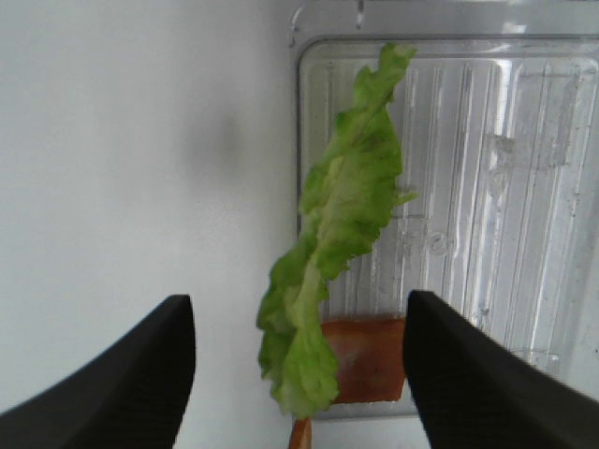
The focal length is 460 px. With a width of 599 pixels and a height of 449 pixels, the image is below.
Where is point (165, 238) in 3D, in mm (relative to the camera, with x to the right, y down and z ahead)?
(-56, 15, 197)

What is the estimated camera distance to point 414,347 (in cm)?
11.3

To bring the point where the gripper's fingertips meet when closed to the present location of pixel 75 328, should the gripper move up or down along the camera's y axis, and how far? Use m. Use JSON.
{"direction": "down", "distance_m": 0.023}

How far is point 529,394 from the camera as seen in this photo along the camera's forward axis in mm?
73

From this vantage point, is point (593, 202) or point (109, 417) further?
point (593, 202)

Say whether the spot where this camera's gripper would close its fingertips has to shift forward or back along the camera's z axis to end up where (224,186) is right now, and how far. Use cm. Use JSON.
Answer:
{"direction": "forward", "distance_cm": 7.1}

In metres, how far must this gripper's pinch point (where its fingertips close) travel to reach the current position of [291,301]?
0.020

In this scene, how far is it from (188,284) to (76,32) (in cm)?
10.9

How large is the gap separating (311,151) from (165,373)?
4.52 inches

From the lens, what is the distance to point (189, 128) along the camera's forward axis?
184 millimetres

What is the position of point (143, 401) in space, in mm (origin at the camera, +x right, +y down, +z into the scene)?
(-28, 36, 85)

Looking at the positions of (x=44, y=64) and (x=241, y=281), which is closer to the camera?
(x=44, y=64)

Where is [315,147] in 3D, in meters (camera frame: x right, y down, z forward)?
(0.008, -0.023, 0.190)

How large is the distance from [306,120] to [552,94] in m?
0.101

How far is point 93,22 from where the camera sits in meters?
0.171

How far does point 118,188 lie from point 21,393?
4.33 inches

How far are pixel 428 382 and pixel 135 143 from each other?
0.139 m

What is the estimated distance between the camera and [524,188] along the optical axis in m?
0.202

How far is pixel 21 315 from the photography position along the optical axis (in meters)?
0.202

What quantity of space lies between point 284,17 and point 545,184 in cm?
13.1

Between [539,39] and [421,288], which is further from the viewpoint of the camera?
[421,288]

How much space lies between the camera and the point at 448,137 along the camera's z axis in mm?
193

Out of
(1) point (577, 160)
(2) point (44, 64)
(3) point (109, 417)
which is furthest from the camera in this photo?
(1) point (577, 160)

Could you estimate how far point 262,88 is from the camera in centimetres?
18.2

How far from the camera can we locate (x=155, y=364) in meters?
0.091

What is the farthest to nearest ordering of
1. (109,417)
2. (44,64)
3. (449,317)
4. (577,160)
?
(577,160) > (44,64) > (449,317) > (109,417)

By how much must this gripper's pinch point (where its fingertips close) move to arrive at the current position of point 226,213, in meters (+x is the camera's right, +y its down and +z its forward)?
(-0.030, -0.028, 0.075)
